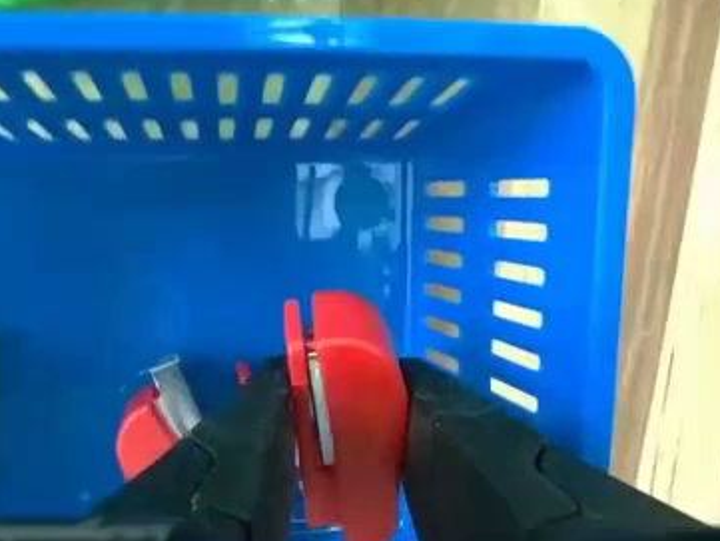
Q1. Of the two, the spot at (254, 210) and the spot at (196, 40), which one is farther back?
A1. The spot at (254, 210)

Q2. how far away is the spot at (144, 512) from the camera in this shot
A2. 58 mm

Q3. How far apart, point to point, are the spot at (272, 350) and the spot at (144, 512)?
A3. 86 mm

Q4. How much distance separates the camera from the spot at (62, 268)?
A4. 132 mm

